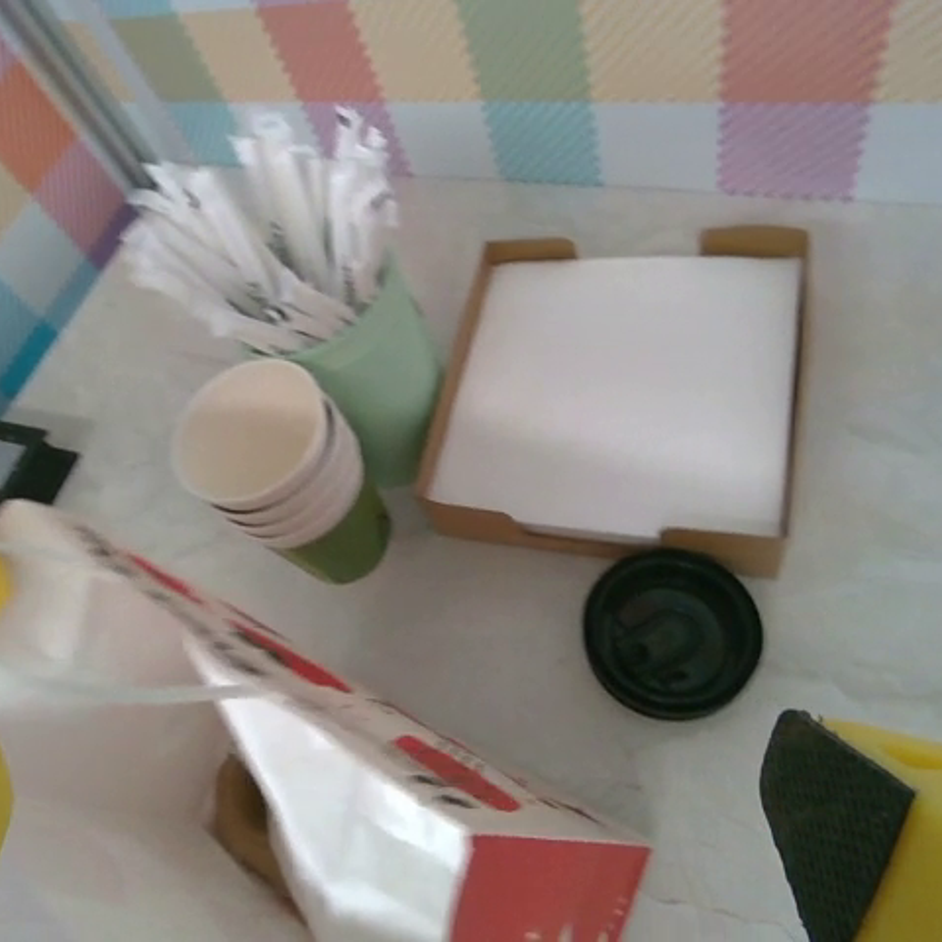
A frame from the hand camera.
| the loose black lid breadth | 9 cm |
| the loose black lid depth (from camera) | 42 cm |
